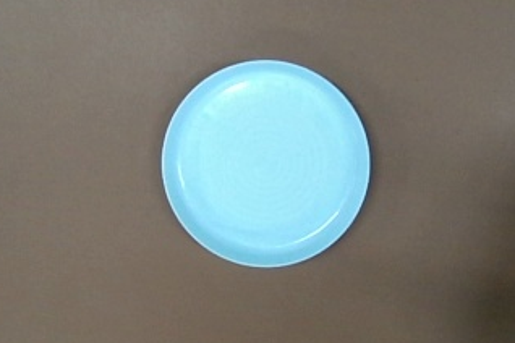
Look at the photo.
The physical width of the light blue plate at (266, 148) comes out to 18 centimetres.
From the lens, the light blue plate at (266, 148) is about 57 centimetres away.
